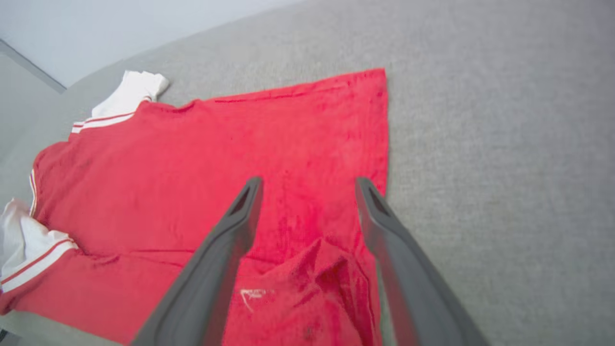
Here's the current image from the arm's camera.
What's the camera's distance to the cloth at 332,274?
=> 0.138m.
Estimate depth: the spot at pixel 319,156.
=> 0.185m.
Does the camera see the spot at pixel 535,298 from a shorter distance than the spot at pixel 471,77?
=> Yes.
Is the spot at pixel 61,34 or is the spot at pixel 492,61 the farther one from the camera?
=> The spot at pixel 61,34.
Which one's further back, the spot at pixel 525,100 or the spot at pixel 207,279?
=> The spot at pixel 525,100.
